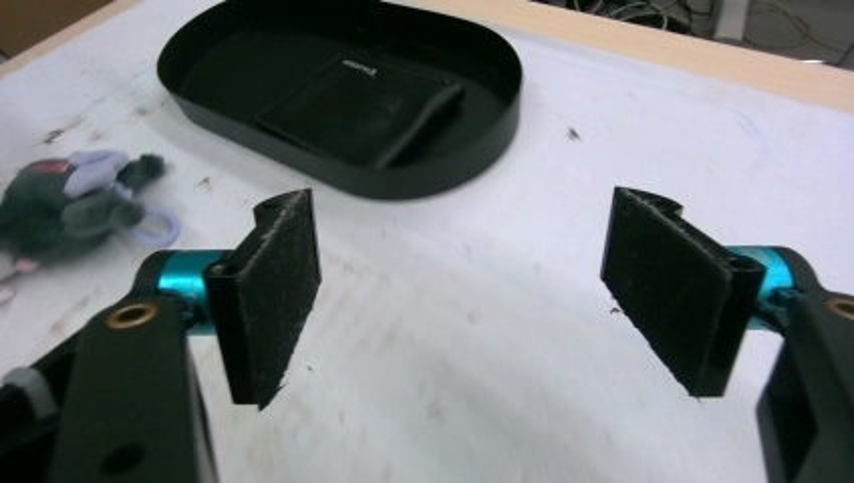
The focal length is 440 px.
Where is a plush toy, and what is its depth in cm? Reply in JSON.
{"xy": [69, 204], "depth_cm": 23.7}
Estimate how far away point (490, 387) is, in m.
0.195
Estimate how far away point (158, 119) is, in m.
0.346
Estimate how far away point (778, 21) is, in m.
1.295
